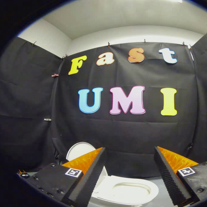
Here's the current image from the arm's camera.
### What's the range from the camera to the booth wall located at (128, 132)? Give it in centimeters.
82.2 cm

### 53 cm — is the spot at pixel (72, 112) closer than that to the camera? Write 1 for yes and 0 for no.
0

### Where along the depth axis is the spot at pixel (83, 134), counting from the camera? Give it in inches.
41.0 in

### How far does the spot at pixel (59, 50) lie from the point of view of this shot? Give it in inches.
83.6 in

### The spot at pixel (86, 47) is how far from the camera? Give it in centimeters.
188.4 cm

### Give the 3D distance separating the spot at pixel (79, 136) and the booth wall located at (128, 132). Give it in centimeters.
58.1 cm

